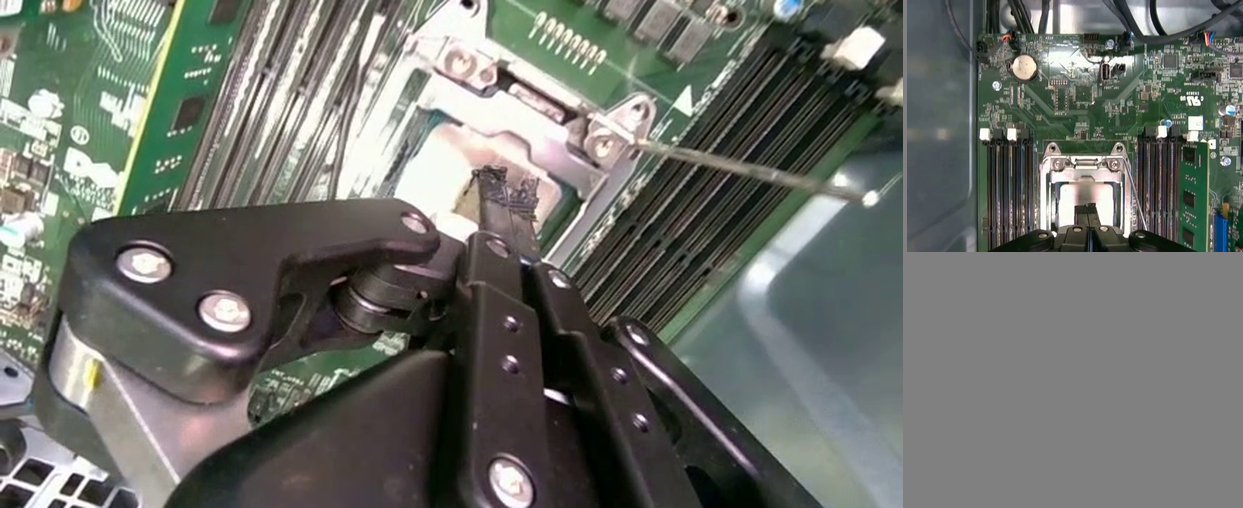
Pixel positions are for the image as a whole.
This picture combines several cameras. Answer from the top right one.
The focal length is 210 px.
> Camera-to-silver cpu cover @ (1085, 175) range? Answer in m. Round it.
0.17
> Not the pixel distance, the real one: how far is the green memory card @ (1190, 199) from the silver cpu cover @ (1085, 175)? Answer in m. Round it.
0.08
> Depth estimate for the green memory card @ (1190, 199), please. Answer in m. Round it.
0.16
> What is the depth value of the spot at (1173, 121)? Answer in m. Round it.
0.18
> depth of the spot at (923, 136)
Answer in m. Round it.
0.11
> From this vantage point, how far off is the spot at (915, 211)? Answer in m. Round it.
0.11
